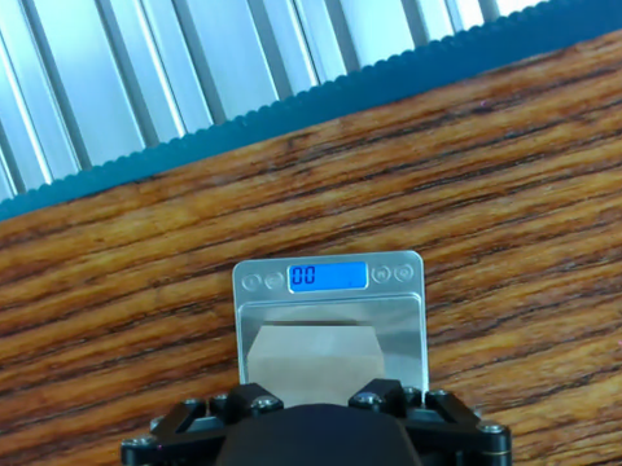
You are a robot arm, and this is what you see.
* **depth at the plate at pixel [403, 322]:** 32.2 centimetres.
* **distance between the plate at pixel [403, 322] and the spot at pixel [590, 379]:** 11.7 centimetres.
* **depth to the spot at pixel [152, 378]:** 33.9 centimetres.
